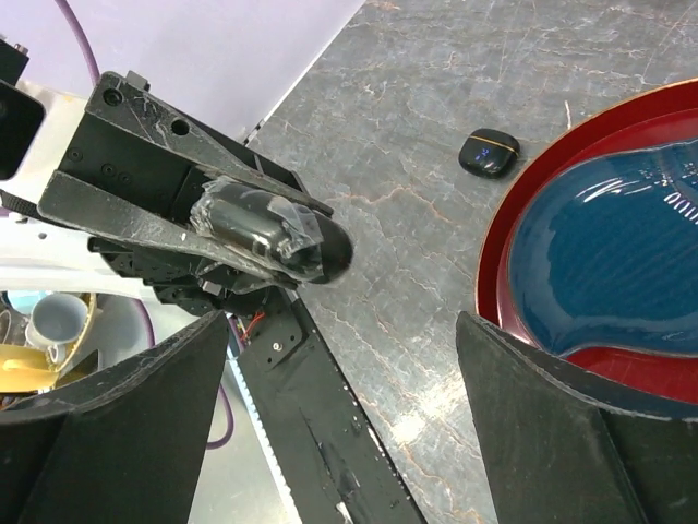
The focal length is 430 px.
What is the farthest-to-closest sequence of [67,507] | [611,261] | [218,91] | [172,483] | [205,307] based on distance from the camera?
1. [218,91]
2. [205,307]
3. [611,261]
4. [172,483]
5. [67,507]

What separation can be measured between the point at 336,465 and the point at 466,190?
0.296m

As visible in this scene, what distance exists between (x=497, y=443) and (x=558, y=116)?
365 mm

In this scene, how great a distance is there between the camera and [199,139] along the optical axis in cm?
18.5

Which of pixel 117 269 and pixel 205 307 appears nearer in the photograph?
pixel 117 269

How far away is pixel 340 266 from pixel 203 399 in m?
0.063

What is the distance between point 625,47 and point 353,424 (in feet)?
1.381

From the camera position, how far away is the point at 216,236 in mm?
162

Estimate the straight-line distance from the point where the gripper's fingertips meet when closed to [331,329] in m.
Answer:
0.320

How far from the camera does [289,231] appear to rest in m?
0.142

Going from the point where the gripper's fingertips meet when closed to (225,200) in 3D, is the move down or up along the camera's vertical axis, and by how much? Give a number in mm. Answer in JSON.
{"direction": "up", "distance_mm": 44}

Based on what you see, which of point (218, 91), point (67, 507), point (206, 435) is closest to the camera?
point (67, 507)

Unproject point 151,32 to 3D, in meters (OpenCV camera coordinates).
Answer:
(-0.261, -0.307, 0.562)

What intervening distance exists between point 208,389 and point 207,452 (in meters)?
0.449

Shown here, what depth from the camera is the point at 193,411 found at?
4.54 inches

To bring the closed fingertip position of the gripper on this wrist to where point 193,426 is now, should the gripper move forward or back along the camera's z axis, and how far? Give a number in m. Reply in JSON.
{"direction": "back", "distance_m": 0.034}

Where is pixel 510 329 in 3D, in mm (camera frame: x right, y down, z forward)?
(137, 55, 354)

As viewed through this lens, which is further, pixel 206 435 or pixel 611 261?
pixel 611 261

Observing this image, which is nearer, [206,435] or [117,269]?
[206,435]

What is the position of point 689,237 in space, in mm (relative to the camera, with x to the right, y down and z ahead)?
(232, -17, 285)

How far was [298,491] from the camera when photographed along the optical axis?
0.425m

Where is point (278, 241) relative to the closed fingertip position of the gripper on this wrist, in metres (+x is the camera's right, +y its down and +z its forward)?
(-0.021, -0.028, -0.006)

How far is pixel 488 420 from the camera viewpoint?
4.54 inches

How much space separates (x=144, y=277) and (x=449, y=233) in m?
0.281

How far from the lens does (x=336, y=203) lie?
1.685ft

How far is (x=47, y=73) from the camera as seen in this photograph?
1.764 ft

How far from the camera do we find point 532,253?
33.0cm
